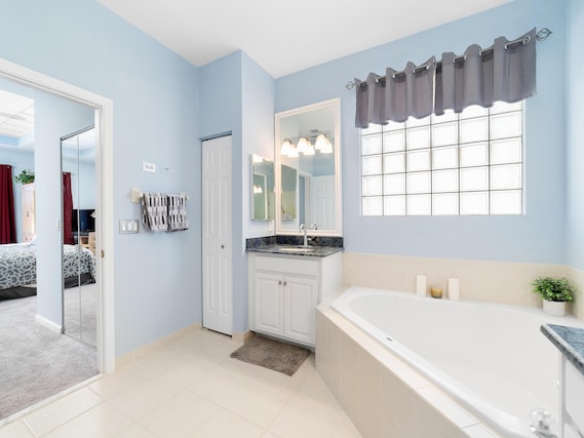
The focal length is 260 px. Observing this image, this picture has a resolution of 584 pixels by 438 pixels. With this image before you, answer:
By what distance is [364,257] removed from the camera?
8.41 ft

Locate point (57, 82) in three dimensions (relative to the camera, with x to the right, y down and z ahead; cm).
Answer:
(-154, -90, 165)

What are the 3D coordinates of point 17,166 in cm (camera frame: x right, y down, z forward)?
(-589, -112, 536)

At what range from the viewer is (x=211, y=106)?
2.64 metres

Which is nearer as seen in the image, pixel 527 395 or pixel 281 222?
pixel 527 395

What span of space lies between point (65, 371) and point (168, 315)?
79 centimetres

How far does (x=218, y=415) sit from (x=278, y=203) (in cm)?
200

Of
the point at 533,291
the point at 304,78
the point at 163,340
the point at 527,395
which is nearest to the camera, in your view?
the point at 527,395

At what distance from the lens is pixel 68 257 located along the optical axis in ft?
8.03

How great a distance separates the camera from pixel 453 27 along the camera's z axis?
7.26 feet

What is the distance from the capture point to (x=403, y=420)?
114 centimetres

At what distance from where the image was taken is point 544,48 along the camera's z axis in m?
1.96

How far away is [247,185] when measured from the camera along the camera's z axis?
2.54 m

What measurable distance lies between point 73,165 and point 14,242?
4.92 meters

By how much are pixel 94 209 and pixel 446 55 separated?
309 centimetres

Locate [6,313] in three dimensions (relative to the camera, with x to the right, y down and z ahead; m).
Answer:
(-3.42, 1.13, 2.98)

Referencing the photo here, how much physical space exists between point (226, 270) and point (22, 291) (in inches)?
132

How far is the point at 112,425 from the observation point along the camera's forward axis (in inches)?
56.9

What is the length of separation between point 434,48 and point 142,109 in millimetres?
2544

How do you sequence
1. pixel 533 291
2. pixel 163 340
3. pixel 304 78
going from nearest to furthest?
pixel 533 291 < pixel 163 340 < pixel 304 78

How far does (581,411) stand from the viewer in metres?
0.59

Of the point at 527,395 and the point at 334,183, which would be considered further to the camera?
the point at 334,183

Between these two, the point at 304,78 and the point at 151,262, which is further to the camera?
the point at 304,78
